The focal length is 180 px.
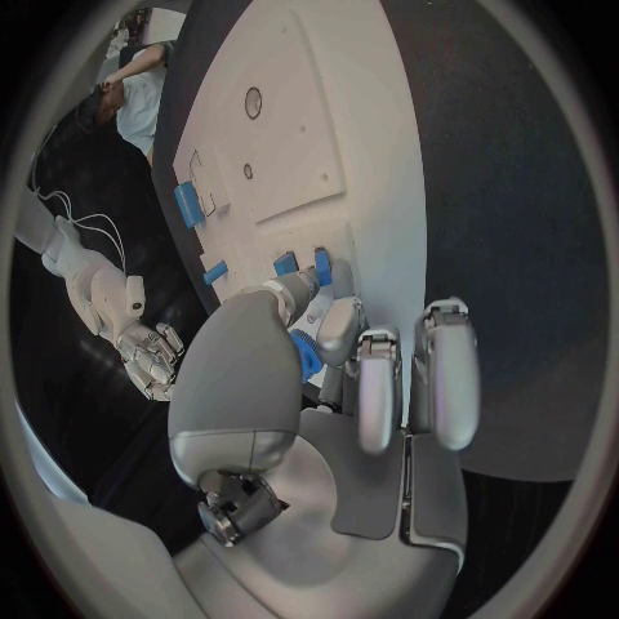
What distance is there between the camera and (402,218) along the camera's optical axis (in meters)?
0.105

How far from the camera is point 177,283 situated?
0.763 metres

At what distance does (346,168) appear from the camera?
0.108m

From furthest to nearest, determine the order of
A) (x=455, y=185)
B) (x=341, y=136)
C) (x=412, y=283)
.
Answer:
(x=412, y=283) > (x=341, y=136) > (x=455, y=185)

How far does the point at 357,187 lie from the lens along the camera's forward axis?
111 mm

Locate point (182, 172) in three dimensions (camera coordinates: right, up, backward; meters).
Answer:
(-0.232, 0.199, -0.221)

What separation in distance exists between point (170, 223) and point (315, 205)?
0.534 m

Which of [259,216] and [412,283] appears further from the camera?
[259,216]

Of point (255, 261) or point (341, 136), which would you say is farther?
point (255, 261)

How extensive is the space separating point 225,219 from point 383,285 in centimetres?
21.6

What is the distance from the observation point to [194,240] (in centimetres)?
34.7

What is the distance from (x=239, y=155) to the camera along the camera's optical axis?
0.143 meters

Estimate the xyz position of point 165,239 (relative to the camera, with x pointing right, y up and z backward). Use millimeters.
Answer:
(-751, 297, -675)

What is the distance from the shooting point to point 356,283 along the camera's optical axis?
15.2 cm

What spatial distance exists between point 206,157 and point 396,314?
0.821 feet

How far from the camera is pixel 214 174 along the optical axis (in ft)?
0.551

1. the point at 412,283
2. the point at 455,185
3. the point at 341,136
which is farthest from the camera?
the point at 412,283

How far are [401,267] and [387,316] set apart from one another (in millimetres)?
41

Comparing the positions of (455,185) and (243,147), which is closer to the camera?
(455,185)

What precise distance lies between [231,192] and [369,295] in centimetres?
18.3

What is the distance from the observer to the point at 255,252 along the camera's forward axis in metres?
0.208

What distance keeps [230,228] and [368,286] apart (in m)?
0.194

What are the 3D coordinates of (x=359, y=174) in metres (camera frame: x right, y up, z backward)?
(0.032, 0.077, -0.106)
